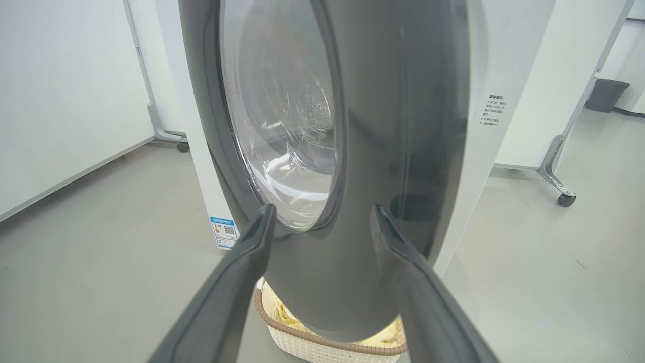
As seen in the photo, which lies farther from the camera: the point at (49, 164) or the blue label sticker at (223, 232)? The point at (49, 164)
distance the point at (116, 142) and the blue label sticker at (223, 232) 32.5 in
Tell me the distance between the camera and the point at (514, 322). 21.3 in
